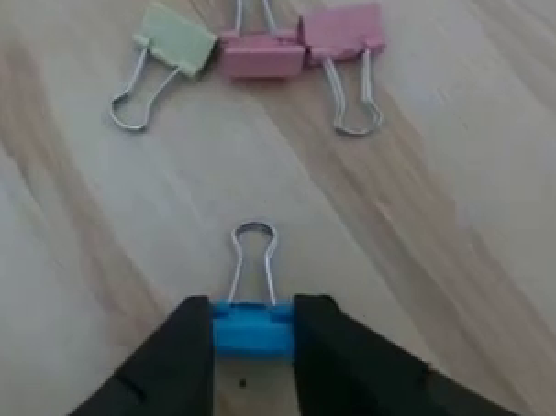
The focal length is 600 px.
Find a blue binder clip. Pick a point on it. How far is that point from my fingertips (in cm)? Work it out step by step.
Where the fingertips would meet: pixel (246, 317), depth ≈ 11.0 cm
Blue binder clip: pixel (250, 325), depth ≈ 9.7 cm
Ahead = object depth - fingertip depth = 9.7 - 11.0 = -1.3 cm
Right of the fingertips ≈ -0.1 cm
Down from the fingertips ≈ -0.1 cm
Straight-line distance = √(ahead² + right² + down²) = √((-1.3)² + (-0.1)² + (-0.1)²) = 1.3 cm
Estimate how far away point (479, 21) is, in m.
0.10
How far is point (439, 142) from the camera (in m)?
0.10
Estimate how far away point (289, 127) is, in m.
0.10
